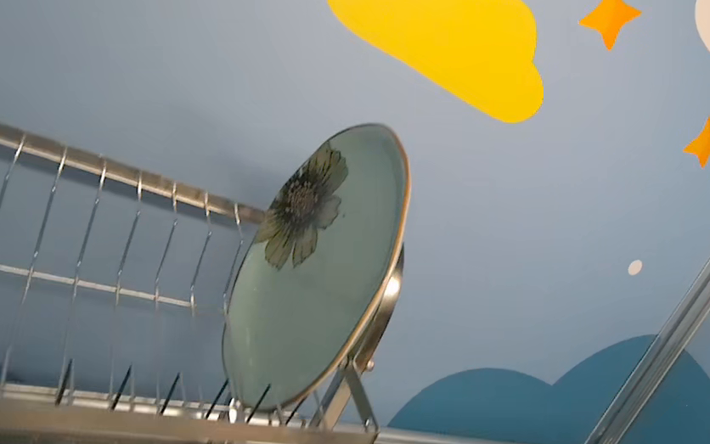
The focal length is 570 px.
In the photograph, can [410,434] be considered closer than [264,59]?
No

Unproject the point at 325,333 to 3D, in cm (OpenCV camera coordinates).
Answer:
(-1.3, 6.4, 35.6)

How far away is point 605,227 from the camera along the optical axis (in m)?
0.738

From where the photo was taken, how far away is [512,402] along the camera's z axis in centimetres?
84.6

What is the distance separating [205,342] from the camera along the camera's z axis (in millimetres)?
654

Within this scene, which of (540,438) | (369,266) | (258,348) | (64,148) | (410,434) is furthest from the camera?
(540,438)

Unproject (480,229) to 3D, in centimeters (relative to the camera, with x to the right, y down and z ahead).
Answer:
(15.7, 1.2, 68.3)

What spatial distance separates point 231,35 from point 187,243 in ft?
0.618

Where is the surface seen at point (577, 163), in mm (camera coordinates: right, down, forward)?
(281, -67, 675)

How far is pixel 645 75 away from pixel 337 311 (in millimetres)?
510

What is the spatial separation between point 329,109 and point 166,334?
0.883 feet

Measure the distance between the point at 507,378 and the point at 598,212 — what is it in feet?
0.888

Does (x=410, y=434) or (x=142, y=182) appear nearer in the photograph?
(x=142, y=182)

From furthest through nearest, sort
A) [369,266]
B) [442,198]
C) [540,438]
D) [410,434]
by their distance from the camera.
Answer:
[540,438]
[410,434]
[442,198]
[369,266]

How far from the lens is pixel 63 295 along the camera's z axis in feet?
1.971

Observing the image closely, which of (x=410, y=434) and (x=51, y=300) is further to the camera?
(x=410, y=434)

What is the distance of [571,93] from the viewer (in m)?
0.629

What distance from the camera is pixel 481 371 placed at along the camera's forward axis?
2.612ft

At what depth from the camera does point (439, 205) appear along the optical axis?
0.654 meters

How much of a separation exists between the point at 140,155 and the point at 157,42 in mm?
93

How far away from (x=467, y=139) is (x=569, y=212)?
19.2cm

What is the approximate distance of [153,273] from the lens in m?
0.609

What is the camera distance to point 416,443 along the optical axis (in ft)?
2.483
